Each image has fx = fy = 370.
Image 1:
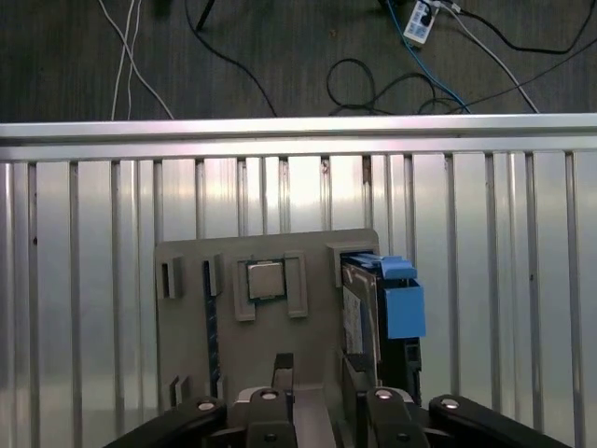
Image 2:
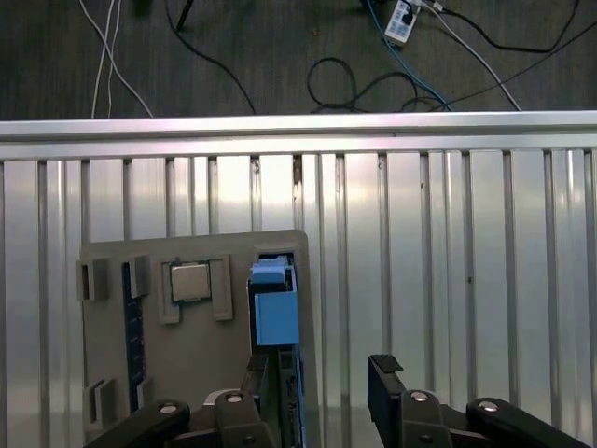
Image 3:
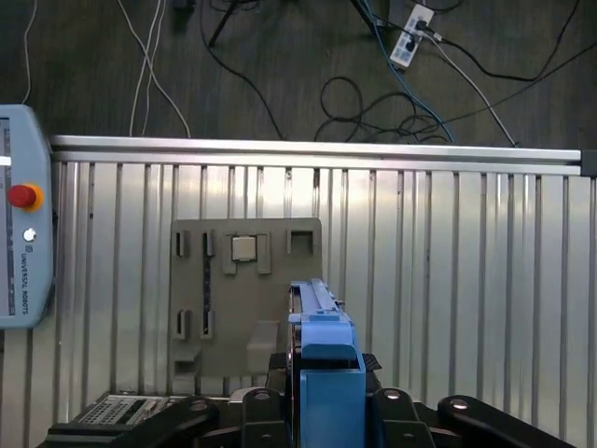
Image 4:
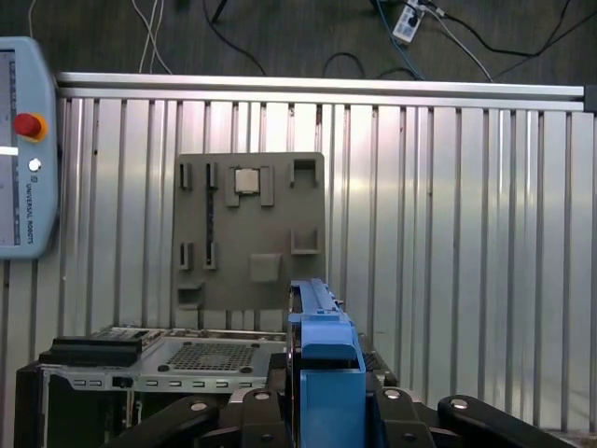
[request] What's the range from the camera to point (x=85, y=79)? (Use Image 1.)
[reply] Roughly 120.0 centimeters.
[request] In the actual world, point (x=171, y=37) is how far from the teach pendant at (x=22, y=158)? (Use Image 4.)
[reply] Roughly 109.8 centimeters.
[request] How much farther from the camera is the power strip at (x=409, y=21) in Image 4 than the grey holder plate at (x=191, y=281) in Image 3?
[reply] 84.6 centimeters.
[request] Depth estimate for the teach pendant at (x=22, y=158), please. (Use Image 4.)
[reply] Roughly 48.8 centimeters.
